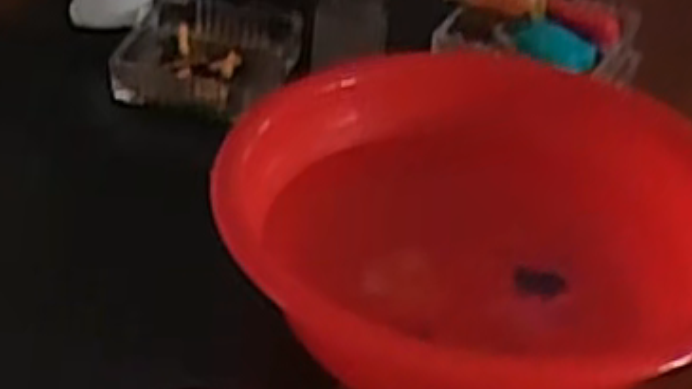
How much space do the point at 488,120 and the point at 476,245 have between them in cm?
9.7

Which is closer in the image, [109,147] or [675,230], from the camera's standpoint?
[675,230]

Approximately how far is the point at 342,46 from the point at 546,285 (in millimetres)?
326

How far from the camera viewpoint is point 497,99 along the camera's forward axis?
0.847m

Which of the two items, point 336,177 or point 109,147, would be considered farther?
point 109,147

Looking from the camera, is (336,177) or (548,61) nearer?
(336,177)

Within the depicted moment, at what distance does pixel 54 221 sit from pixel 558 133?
0.355 m

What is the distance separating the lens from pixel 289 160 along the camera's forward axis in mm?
798

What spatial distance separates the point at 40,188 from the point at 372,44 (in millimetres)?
302

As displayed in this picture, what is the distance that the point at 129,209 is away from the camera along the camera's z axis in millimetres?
923

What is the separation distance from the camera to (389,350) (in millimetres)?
653

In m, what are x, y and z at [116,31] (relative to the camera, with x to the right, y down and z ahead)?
(-0.186, -0.132, 1.032)

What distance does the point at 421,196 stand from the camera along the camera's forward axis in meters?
0.804

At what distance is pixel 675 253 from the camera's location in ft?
2.507

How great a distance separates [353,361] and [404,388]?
0.100 feet

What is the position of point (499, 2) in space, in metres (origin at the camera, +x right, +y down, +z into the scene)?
(0.109, -0.137, 0.946)

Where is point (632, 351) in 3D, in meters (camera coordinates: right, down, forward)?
(0.142, 0.079, 0.649)

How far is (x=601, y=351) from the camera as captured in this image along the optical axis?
655 millimetres

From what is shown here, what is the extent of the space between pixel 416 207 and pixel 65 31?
407 mm

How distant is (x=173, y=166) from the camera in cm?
94.6

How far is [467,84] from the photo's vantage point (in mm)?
847
